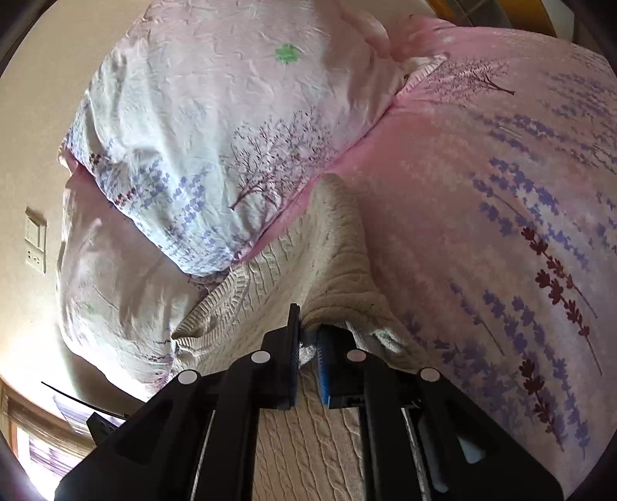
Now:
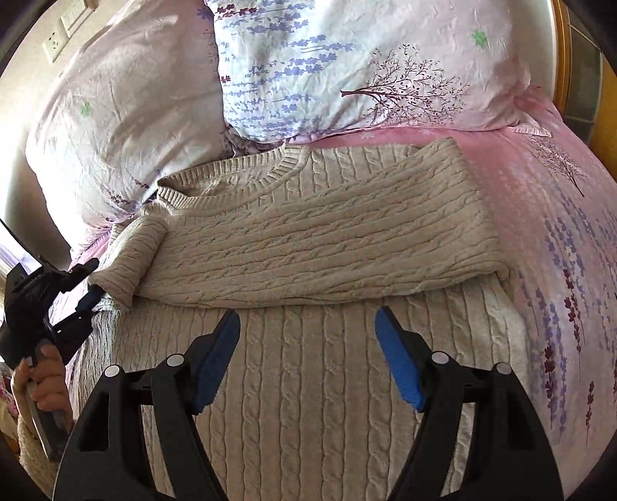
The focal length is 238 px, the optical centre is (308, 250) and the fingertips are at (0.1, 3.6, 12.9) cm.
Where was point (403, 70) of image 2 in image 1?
[254, 151]
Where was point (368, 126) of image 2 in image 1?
[278, 209]
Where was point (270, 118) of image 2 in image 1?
[206, 257]
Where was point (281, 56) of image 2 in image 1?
[175, 210]
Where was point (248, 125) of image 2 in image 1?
[199, 268]
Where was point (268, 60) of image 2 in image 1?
[170, 219]
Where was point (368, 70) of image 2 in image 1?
[231, 176]
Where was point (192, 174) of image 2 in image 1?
[190, 320]
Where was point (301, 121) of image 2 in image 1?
[227, 245]
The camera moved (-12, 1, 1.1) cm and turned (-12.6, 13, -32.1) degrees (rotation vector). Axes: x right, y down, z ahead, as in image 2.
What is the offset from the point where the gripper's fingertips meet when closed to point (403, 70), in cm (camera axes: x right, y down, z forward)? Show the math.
Same point in image 1: (254, 151)
Lens distortion: too large to triangulate
Depth: about 17.3 cm
Right of the camera: about 9.6 cm
Down from the camera: about -18.1 cm
Offset = (right, down, depth) - fingertips = (9.6, -18.1, 17.3) - (0.1, 3.6, 12.9) = (9.5, -21.7, 4.4) cm
If I closed now, would that point be between the fingertips? no
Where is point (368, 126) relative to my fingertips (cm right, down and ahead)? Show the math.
Same point in image 1: (278, 209)
Lens distortion: too large to triangulate
Depth: about 24.7 cm
Right of the camera: about 7.2 cm
Down from the camera: about -14.7 cm
Offset = (right, down, depth) - fingertips = (7.2, -14.7, 24.7) - (0.1, 3.6, 12.9) = (7.1, -18.3, 11.8) cm
If I closed now, would that point be between the fingertips? no
